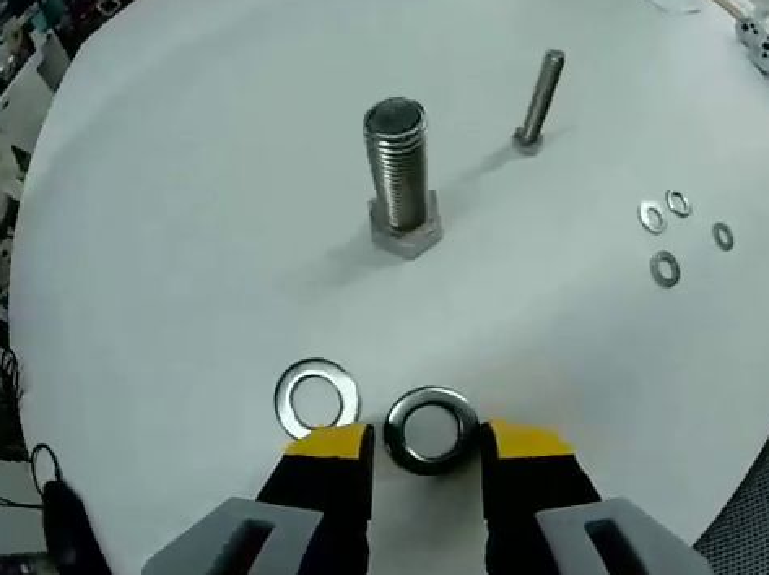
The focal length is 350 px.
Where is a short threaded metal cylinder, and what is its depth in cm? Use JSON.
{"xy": [395, 122], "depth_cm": 9.0}
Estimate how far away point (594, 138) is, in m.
0.17
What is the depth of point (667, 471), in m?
0.11
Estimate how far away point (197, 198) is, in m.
0.16
